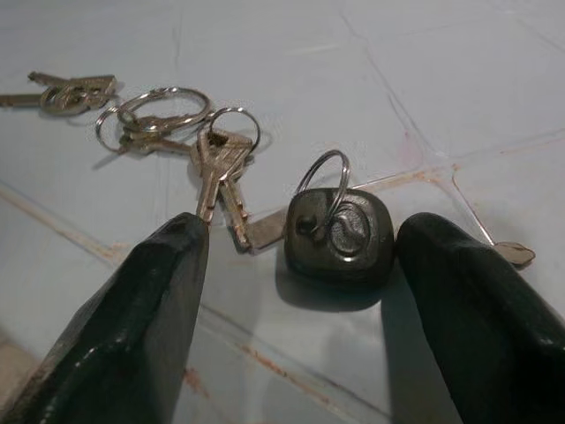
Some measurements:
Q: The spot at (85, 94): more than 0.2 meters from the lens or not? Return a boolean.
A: False
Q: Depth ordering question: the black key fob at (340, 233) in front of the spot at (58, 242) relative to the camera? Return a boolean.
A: True
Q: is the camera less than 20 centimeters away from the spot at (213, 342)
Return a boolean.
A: True
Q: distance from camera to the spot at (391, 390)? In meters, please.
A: Roughly 0.084 meters.
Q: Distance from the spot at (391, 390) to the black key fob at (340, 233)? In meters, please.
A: Roughly 0.040 meters.
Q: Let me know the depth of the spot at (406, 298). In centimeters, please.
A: Roughly 10.1 centimeters.
